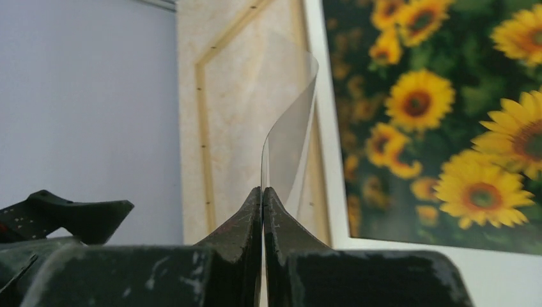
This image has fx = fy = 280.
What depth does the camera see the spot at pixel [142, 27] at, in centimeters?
74.9 centimeters.
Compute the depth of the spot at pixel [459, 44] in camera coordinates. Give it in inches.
8.9 inches.
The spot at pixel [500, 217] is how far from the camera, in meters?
0.206 meters.
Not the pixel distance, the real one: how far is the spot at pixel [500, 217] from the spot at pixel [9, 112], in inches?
32.5 inches.
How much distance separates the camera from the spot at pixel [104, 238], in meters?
0.328 meters.
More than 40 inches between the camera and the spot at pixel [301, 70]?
No.
